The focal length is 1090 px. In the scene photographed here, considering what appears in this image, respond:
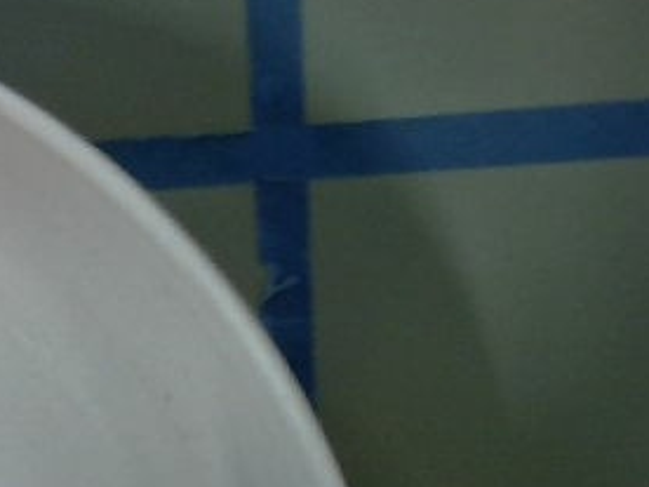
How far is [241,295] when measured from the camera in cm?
21.1

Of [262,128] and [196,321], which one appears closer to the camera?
[196,321]

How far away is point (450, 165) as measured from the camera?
0.205m

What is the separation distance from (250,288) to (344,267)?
0.019 m

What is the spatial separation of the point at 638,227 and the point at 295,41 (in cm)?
7.2

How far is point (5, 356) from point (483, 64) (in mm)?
99

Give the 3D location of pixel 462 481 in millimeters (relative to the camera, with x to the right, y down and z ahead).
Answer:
(27, 46, 210)

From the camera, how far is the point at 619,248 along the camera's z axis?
0.204m

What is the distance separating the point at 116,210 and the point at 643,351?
0.339ft

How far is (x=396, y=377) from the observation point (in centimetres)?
21.0

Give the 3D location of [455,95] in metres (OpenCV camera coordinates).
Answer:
(0.024, -0.027, 0.204)

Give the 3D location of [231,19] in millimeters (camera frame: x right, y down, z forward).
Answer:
(-17, -41, 206)

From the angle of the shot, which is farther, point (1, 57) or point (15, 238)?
point (1, 57)

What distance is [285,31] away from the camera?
8.08 inches

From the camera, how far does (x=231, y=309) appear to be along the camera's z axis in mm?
161

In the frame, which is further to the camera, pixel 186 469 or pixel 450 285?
pixel 450 285

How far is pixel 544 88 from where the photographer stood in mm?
202

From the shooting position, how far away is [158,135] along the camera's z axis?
0.687ft

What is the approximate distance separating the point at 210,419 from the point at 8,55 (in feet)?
0.289

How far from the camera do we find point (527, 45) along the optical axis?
0.662ft

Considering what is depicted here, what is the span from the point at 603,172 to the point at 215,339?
8.3cm
